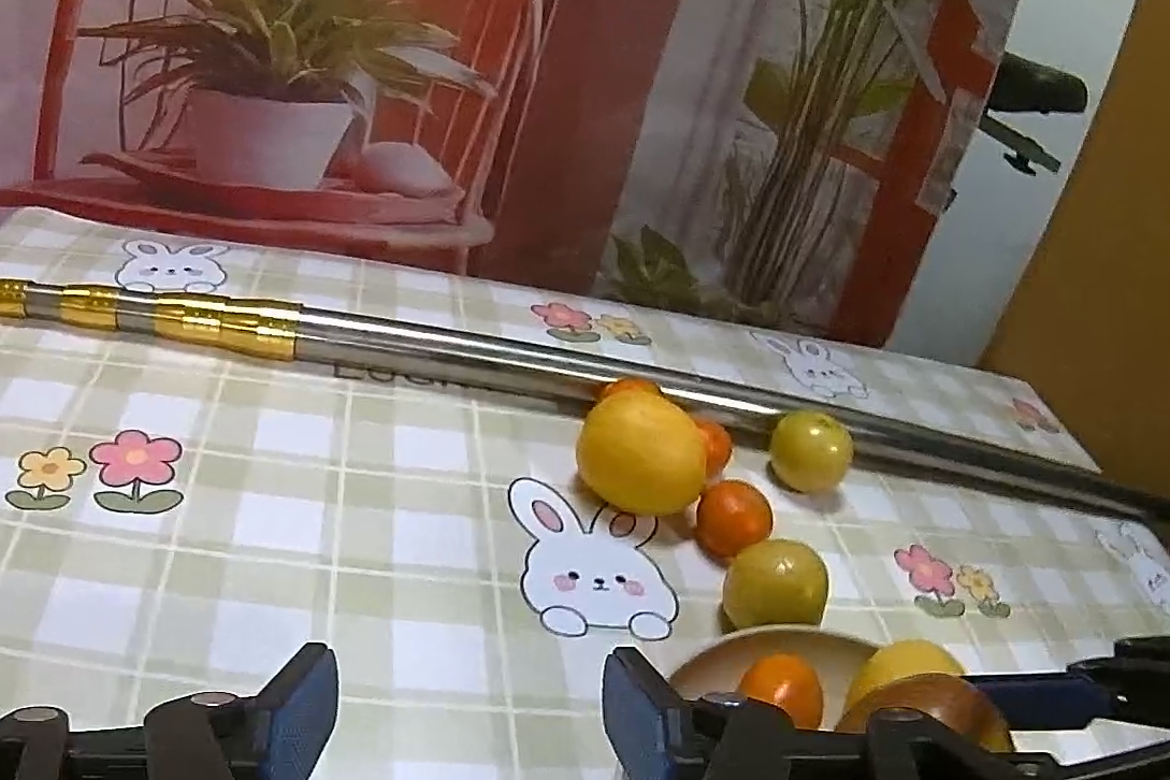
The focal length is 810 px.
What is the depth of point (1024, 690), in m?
0.204
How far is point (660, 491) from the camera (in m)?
0.358
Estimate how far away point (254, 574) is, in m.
0.306
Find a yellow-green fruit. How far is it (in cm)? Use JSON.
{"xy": [639, 446], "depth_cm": 35.4}
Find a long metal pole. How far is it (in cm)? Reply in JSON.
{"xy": [269, 329], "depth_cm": 40.9}
